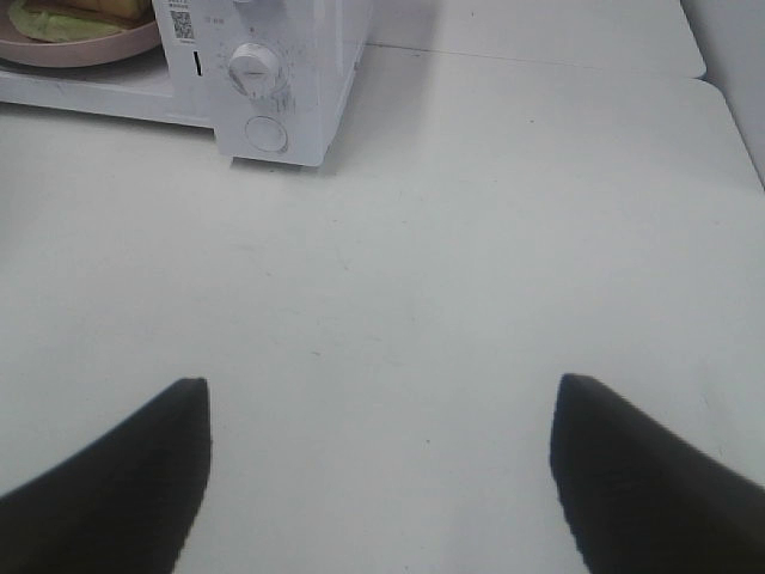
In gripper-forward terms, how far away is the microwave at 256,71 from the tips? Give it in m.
0.362 m

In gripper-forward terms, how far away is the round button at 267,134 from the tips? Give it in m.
0.408 m

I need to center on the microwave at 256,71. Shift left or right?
left

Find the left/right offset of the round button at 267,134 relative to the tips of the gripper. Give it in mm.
left 88 mm

